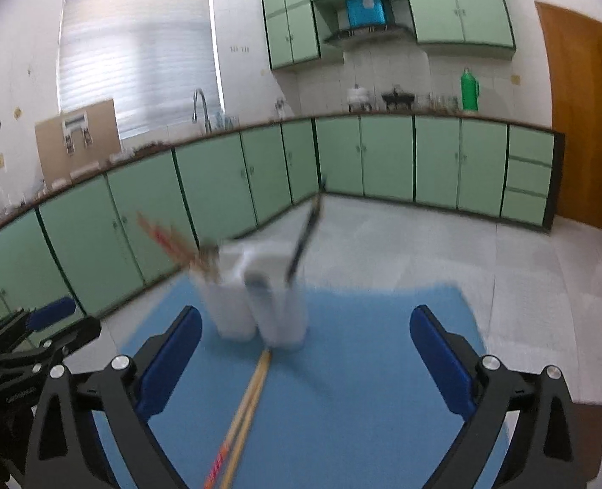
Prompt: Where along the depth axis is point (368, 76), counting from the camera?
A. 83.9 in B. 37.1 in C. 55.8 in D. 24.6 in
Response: A

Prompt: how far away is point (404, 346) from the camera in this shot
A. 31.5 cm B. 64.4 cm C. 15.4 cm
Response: A

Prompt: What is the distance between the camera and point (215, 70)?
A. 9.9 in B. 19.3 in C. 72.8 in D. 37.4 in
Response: C

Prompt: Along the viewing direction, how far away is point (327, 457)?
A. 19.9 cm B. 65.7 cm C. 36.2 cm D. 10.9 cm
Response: A

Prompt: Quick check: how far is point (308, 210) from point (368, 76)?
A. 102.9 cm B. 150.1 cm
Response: B

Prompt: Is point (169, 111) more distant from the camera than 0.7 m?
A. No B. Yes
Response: B

